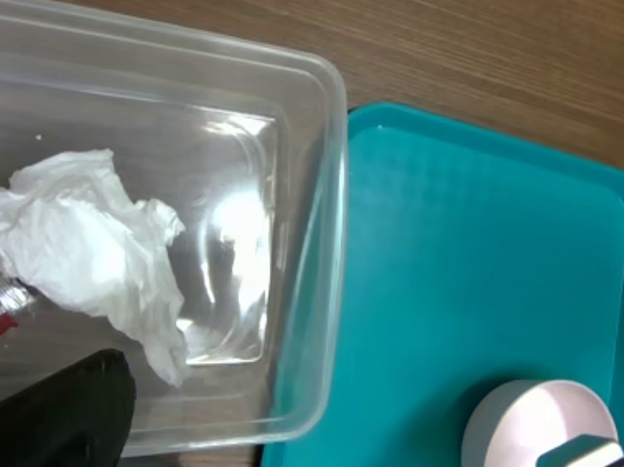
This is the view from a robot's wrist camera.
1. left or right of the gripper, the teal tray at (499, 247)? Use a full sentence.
With the gripper as reference, the teal tray at (499, 247) sits to the right.
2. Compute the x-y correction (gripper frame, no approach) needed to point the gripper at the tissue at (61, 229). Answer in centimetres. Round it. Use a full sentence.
Aligning the claw with the tissue at (61, 229) in the tool frame takes 16 centimetres to the left and 6 centimetres down.
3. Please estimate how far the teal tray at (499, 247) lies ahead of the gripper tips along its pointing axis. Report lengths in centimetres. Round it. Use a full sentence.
Along the gripper's pointing direction, the teal tray at (499, 247) lies ahead of the fingertips by 29 centimetres.
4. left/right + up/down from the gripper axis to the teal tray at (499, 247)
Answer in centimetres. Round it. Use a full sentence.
The alignment correction needed for the teal tray at (499, 247) in the gripper's own frame is 8 centimetres to the right and 15 centimetres down.
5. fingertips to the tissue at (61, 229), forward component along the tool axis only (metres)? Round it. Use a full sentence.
The gripper's remaining advance to be level with the tissue at (61, 229) is 0.15 metres.
